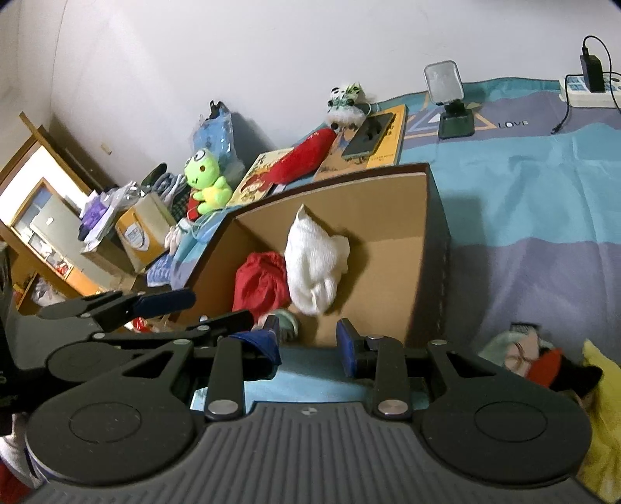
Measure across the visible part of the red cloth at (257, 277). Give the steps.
Actual size ≈ 9.0 cm
Opposite edges: (253, 252), (263, 315)
Size in pixels = sqrt((263 - 253)^2 + (315 - 252)^2) = 64 px
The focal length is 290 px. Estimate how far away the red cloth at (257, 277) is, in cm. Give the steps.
Depth = focal length * actual size / size in pixels = 290 * 9.0 / 64 = 40.8 cm
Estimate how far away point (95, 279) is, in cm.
301.8
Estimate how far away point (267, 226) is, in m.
0.440
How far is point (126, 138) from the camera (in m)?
1.119
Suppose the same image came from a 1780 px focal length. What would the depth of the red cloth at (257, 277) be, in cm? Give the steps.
Depth = focal length * actual size / size in pixels = 1780 * 9.0 / 64 = 250.3 cm
